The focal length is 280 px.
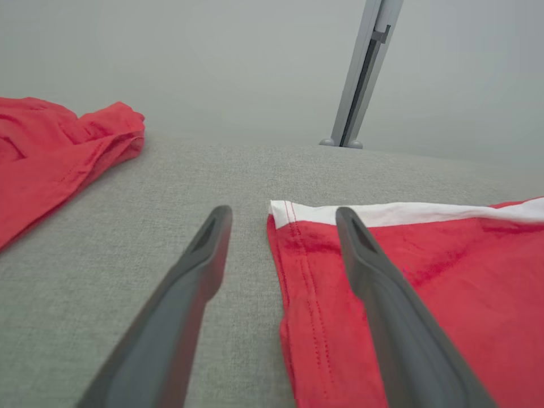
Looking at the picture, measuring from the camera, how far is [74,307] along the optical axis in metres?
0.17

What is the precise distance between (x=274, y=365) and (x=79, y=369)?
102 mm

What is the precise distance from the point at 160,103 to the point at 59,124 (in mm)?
361

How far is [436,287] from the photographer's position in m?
0.19

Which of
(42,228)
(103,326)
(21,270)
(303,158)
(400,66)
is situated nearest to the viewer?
(103,326)

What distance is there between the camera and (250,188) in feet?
0.90

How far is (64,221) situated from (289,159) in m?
0.22

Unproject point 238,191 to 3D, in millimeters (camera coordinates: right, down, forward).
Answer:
(-32, -12, 269)

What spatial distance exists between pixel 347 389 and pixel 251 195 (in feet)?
0.56

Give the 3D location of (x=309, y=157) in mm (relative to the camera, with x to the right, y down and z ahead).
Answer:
(47, -57, 340)

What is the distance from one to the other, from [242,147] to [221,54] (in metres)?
0.32

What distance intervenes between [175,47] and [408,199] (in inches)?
20.69

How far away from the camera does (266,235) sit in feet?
0.74

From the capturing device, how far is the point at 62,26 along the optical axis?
0.52m

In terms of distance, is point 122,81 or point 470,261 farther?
point 122,81

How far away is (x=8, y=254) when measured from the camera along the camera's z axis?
198 millimetres

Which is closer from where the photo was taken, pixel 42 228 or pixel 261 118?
pixel 42 228

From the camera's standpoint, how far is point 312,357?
0.501 ft

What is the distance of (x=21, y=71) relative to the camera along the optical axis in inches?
22.55

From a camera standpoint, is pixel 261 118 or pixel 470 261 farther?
pixel 261 118

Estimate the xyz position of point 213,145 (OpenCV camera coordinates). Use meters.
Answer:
(-0.071, -0.072, 0.345)

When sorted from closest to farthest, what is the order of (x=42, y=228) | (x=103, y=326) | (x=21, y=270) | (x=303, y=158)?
(x=103, y=326)
(x=21, y=270)
(x=42, y=228)
(x=303, y=158)

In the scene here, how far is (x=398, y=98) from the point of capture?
0.62m
